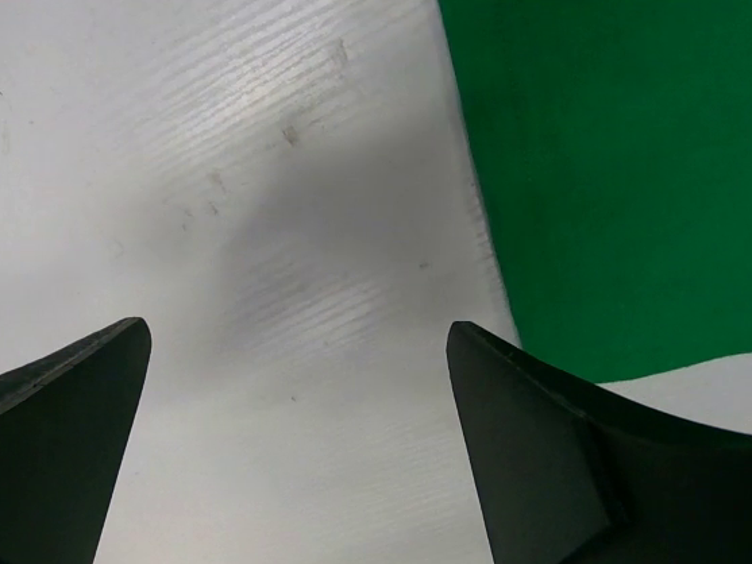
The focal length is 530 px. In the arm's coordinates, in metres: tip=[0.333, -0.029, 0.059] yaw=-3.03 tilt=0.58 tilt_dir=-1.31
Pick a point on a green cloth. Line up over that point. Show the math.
Green cloth: at (602, 53)
Where the gripper would land: (314, 282)
Gap right in the image ~ 0.085 m
Gap up in the image ~ 0.076 m
Image right, in the arm's axes = (cos(yaw), sin(yaw)) = (cos(-3.03), sin(-3.03)) = (-0.994, -0.111)
Image up, in the arm's axes = (-sin(yaw), cos(yaw)) = (0.111, -0.994)
Move = gap right * image right + gap up * image up = 0.085 * (-0.994, -0.111) + 0.076 * (0.111, -0.994) = (-0.076, -0.085) m
New position = tip + move = (0.333, -0.029) + (-0.076, -0.085) = (0.257, -0.114) m
Length of the move = sqrt((-0.076)**2 + (-0.085)**2) = 0.114 m
Lined up before the move (within 0.02 m)? 0.114 >= 0.02, so no
